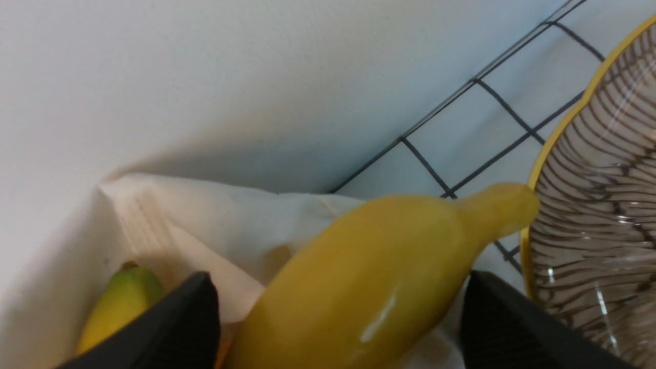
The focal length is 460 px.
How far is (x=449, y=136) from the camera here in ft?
0.771

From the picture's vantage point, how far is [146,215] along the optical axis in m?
0.162

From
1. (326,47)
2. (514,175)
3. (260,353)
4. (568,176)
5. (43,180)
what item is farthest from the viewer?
(514,175)

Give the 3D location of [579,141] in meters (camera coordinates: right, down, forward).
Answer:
(0.102, -0.020, 0.189)

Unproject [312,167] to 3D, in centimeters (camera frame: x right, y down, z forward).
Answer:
(-0.8, -1.1, 22.3)

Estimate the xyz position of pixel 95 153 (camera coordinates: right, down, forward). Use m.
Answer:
(-0.075, -0.012, 0.149)

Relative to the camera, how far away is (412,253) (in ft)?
0.310

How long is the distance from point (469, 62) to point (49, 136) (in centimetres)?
18.2

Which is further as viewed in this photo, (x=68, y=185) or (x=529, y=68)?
(x=529, y=68)

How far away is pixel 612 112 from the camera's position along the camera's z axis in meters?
0.192

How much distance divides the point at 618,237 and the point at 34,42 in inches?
8.42

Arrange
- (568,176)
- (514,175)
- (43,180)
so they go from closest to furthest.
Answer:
(43,180)
(568,176)
(514,175)

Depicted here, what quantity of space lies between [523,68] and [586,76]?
2.9 centimetres

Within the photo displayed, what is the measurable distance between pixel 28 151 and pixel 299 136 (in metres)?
0.099

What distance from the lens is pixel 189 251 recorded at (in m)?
0.160

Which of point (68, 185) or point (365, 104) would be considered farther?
point (365, 104)

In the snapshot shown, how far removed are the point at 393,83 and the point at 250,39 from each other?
0.263 feet

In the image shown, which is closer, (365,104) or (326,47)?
(326,47)

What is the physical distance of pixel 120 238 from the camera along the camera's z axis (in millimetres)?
169

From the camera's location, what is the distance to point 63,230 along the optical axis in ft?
0.534

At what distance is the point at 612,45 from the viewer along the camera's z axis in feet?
0.745

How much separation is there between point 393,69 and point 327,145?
0.045 m

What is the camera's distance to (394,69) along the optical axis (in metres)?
0.200
